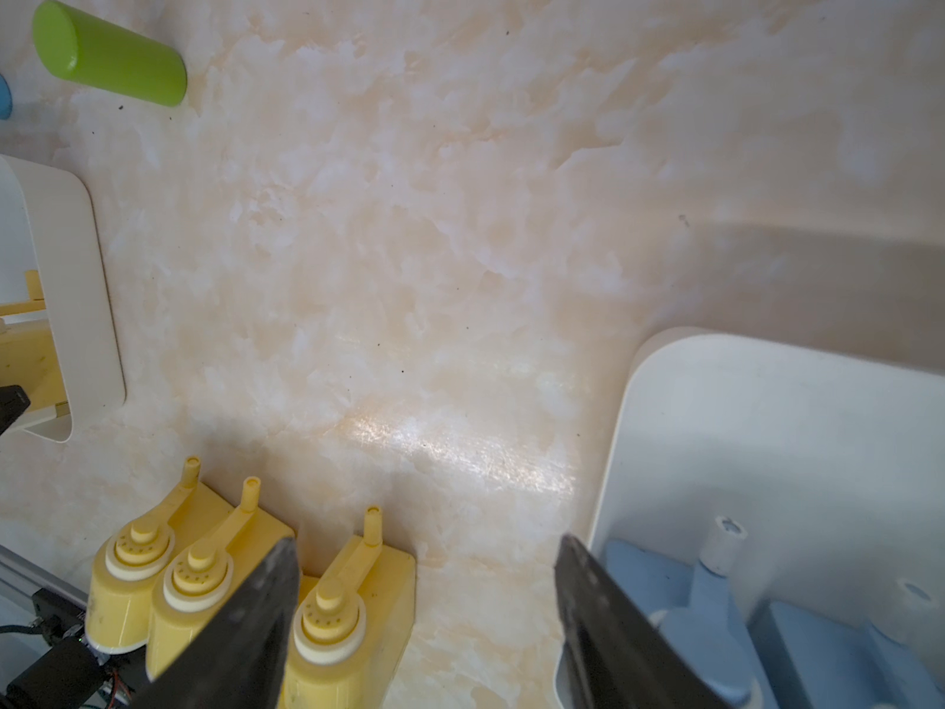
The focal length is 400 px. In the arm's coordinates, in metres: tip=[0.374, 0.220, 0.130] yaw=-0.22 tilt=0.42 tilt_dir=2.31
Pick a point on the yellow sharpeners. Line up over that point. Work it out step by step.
Yellow sharpeners: pixel (192, 589)
Going straight down, the gripper lands at: (508, 394)
Error right in the image ≈ -0.154 m
Error up in the image ≈ -0.100 m
Image right, in the arm's axes = (cos(yaw), sin(yaw)) = (cos(-0.22), sin(-0.22)) = (0.976, -0.218)
Image up, in the arm's axes = (-sin(yaw), cos(yaw)) = (0.218, 0.976)
Move = error right * image right + error up * image up = -0.154 * (0.976, -0.218) + (-0.100) * (0.218, 0.976) = (-0.172, -0.064) m
Target = tip + move = (0.374, 0.220) + (-0.172, -0.064) = (0.202, 0.156) m
Length of the move = sqrt((-0.172)^2 + (-0.064)^2) = 0.184 m
Lined up before moving (within 0.02 m)? 0.184 >= 0.02, so no
